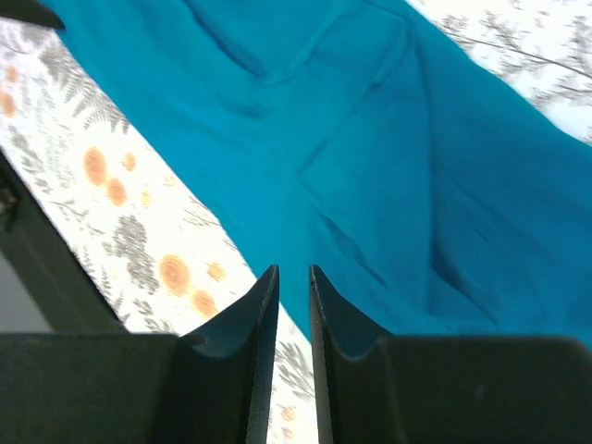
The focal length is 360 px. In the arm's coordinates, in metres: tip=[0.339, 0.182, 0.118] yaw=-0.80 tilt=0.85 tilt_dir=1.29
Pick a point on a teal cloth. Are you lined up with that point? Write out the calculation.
Teal cloth: at (348, 145)
Spot straight below the gripper: (369, 234)
Error right in the picture ≈ -0.015 m
Error up in the picture ≈ 0.055 m
Picture right, in the arm's axes = (cos(yaw), sin(yaw)) = (cos(-0.80), sin(-0.80)) = (0.697, -0.717)
Picture up, in the arm's axes = (-sin(yaw), cos(yaw)) = (0.717, 0.697)
Move = error right × picture right + error up × picture up = -0.015 × (0.697, -0.717) + 0.055 × (0.717, 0.697) = (0.029, 0.049) m
Target = tip + move = (0.339, 0.182) + (0.029, 0.049) = (0.368, 0.231) m
Length of the move = √(0.029² + 0.049²) = 0.057 m
Lined up (within 0.02 m)? 0.057 ≥ 0.02, so no
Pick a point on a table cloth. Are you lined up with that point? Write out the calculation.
Table cloth: at (159, 256)
Spot straight below the gripper: (369, 234)
Error right in the picture ≈ -0.209 m
Error up in the picture ≈ -0.043 m
Picture right, in the arm's axes = (cos(yaw), sin(yaw)) = (cos(-0.80), sin(-0.80)) = (0.697, -0.717)
Picture up, in the arm's axes = (-sin(yaw), cos(yaw)) = (0.717, 0.697)
Move = error right × picture right + error up × picture up = -0.209 × (0.697, -0.717) + (-0.043) × (0.717, 0.697) = (-0.177, 0.120) m
Target = tip + move = (0.339, 0.182) + (-0.177, 0.120) = (0.162, 0.302) m
Length of the move = √((-0.177)² + 0.120²) = 0.214 m
Lined up (within 0.02 m)? 0.214 ≥ 0.02, so no
